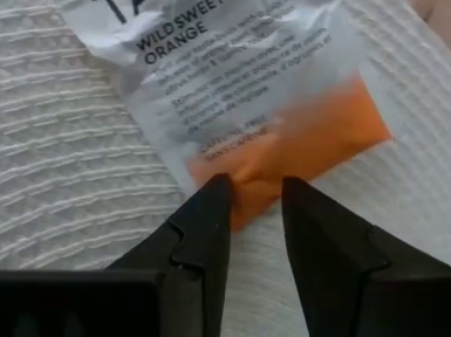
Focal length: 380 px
The gripper is lined up with the white-and-orange tea sachet at (237, 68) once it moves 1cm left and 4cm up.
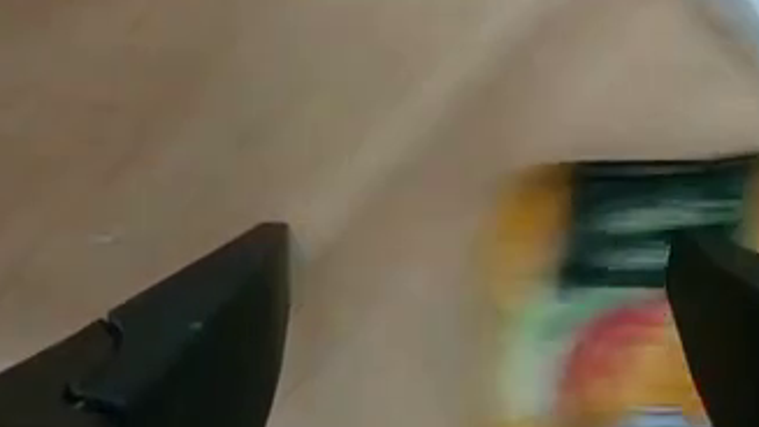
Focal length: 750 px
The gripper is lined up with the red-orange sachet at (609, 323) once it moves 2cm right and 2cm down.
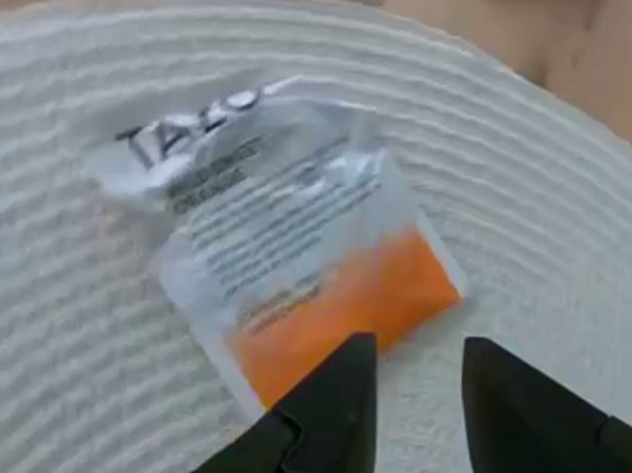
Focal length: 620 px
The gripper is lined up with the white-and-orange tea sachet once it moves 3cm left and 1cm up.
